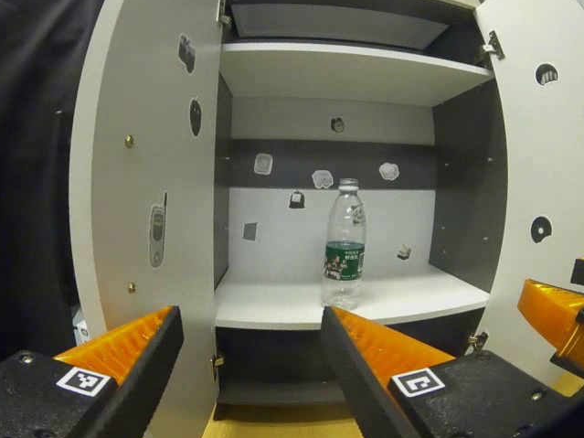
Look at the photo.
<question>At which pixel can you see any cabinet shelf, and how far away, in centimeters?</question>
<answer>(309, 304), 46.1 cm</answer>
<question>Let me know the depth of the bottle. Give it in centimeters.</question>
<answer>Roughly 41.2 cm</answer>
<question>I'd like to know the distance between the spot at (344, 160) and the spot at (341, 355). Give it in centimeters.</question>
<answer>Roughly 55.9 cm</answer>
